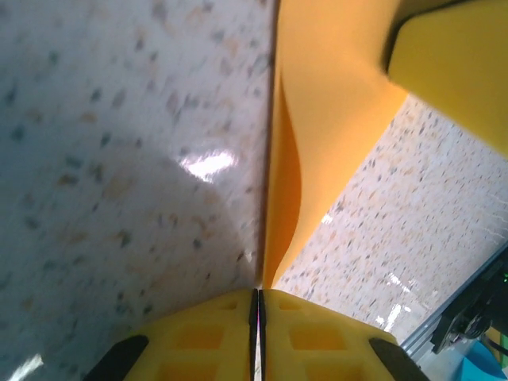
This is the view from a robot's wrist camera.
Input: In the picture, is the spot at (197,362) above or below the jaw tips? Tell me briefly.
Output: The spot at (197,362) appears below the jaw tips in the picture.
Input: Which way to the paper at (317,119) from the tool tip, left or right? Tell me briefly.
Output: Right.
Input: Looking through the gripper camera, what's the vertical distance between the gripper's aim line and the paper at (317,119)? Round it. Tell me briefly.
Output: Looks like 2 in up.
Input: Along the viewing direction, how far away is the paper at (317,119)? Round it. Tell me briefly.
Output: It's roughly 3 in from the lens.
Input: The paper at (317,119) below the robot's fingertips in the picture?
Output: No.
